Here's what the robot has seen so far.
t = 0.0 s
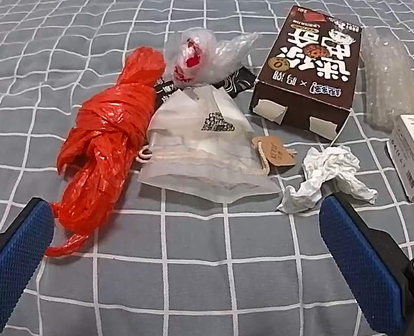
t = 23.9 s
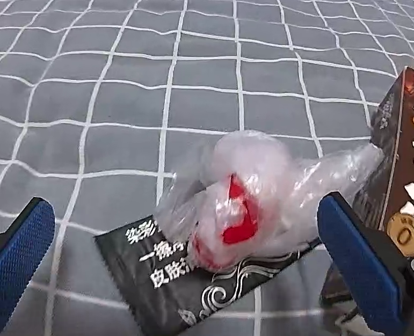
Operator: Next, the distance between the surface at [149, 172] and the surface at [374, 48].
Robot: 9.7 inches.
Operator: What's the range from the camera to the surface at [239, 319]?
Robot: 5.9 inches.
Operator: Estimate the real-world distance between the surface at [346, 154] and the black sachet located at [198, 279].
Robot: 3.6 inches.
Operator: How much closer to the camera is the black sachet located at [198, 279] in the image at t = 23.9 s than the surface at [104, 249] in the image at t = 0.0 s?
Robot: 2.8 inches.
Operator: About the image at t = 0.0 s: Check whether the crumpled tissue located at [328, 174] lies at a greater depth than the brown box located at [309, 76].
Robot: No.
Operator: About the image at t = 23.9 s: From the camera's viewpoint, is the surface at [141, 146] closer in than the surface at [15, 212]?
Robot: No.
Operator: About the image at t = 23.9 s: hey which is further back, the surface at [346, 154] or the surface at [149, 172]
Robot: The surface at [149, 172].
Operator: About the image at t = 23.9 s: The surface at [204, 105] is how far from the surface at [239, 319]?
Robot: 5.3 inches.
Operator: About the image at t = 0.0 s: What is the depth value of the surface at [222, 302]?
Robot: 8.5 inches.
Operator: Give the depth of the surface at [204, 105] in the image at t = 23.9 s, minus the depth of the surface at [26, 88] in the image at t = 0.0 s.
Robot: -4.4 inches.
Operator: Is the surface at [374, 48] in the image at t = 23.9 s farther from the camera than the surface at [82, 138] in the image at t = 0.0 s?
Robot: Yes.
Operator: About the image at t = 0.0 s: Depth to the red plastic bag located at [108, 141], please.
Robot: 9.1 inches.
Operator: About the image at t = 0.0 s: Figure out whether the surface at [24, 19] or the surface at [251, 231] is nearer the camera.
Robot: The surface at [251, 231].
